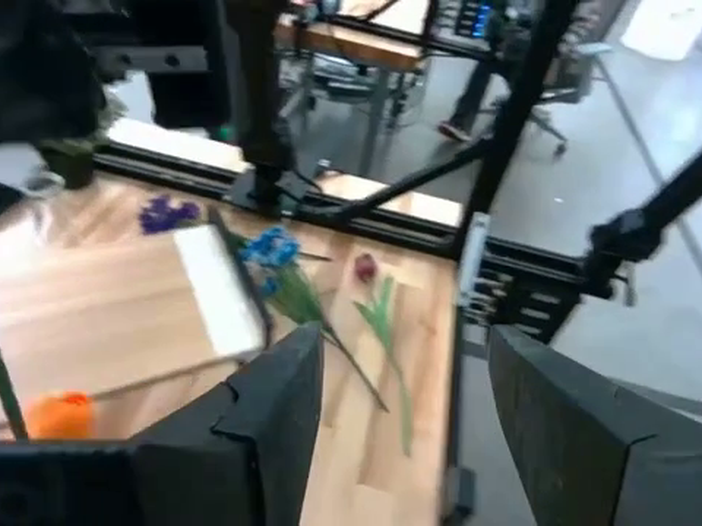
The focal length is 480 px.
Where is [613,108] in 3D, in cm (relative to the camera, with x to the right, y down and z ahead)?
(214.2, -125.9, 376.2)

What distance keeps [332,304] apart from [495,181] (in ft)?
1.019

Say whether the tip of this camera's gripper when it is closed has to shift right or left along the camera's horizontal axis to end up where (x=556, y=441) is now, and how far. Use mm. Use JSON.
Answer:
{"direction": "right", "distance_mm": 19}

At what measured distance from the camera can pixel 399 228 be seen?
0.864 metres

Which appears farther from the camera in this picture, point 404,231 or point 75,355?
point 404,231

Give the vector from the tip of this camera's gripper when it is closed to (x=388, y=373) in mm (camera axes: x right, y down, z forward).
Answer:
(37, 131, 537)

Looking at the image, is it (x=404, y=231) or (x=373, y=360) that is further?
(x=404, y=231)

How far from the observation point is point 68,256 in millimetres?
520

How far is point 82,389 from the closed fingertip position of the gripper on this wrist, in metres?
0.400

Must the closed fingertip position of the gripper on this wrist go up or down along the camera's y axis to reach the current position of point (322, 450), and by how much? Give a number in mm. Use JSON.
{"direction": "down", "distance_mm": 200}

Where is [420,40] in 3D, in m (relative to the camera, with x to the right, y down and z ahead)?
(0.249, -0.797, 1.683)

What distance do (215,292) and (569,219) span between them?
2379 mm

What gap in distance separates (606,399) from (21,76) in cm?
22.6

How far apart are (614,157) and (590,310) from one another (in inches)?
62.35

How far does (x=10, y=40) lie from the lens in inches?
7.14

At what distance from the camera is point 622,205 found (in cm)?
267.5

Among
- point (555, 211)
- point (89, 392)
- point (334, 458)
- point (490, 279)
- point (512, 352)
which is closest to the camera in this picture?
point (512, 352)

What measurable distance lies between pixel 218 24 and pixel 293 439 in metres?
0.188

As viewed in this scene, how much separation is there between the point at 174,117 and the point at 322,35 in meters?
1.548

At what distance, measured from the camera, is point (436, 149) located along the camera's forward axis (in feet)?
8.841

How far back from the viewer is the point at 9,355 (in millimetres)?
426

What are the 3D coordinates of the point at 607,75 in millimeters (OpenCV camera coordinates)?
(2448, -1793, 4399)

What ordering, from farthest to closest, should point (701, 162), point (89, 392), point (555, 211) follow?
point (555, 211) > point (701, 162) > point (89, 392)

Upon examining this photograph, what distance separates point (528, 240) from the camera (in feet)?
7.541

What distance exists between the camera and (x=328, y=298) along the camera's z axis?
73.1 centimetres

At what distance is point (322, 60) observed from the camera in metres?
2.806

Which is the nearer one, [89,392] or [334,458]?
[89,392]
